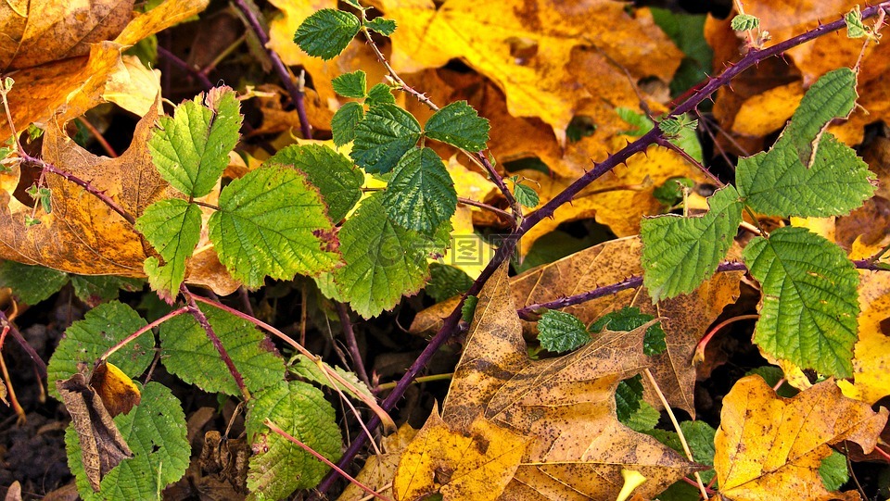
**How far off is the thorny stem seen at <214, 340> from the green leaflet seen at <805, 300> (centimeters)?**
Looks like 22.7 centimetres.

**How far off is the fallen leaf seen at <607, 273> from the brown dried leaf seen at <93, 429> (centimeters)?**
Looks like 22.8 centimetres.

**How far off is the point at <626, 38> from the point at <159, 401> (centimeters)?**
Looks like 32.8 centimetres.

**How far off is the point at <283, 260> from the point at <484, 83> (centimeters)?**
Looks like 22.5 centimetres.

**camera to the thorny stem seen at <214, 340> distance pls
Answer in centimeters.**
42.8 centimetres.

